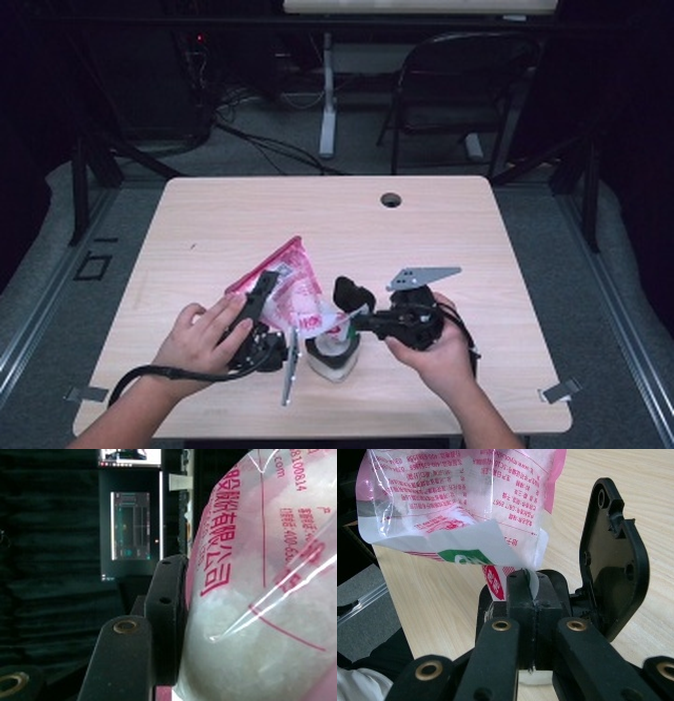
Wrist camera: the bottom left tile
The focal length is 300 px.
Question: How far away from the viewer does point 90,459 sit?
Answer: It's 6.4 ft away.

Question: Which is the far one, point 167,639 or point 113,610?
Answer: Point 113,610 is further away.

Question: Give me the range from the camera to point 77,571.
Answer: Depth: 6.7 ft.

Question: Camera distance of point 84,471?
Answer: Maybe 6.4 ft.

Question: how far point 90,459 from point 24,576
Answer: ~2.9 ft

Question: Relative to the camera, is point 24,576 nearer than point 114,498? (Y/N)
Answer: N

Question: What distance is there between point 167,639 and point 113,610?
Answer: Roughly 6.7 ft.

